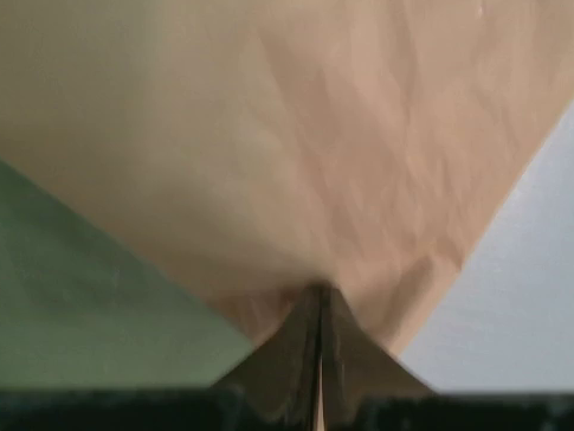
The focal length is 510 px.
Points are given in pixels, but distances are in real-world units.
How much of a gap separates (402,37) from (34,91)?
84 millimetres

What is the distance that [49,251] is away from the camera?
14.5 cm

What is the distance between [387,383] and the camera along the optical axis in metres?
0.08

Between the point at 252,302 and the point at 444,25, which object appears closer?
the point at 444,25

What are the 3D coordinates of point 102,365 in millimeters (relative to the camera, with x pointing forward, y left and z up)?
(167, 59, -49)

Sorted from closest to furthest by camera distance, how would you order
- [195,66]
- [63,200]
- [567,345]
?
[195,66]
[63,200]
[567,345]

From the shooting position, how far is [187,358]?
164 mm

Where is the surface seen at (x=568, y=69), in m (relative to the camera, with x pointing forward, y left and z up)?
(0.110, -0.063, 0.033)

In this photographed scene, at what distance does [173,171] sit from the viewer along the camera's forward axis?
12.8 cm

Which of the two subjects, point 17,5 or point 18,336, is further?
point 18,336

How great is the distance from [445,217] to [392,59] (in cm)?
4.3

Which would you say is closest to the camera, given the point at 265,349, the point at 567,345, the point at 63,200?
the point at 265,349

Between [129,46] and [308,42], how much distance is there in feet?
0.13

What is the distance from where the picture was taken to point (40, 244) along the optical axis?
0.471ft

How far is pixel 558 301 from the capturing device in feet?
0.48

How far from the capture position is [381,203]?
12.8cm

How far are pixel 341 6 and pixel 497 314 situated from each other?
10.1 centimetres

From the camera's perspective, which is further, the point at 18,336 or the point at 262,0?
the point at 18,336

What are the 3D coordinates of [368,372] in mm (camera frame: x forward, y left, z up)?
(82, -13, -26)

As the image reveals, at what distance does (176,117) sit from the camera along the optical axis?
0.12 meters

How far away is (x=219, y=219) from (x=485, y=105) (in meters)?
0.07

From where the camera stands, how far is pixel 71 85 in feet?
0.39

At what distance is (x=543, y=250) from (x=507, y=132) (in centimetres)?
4.1
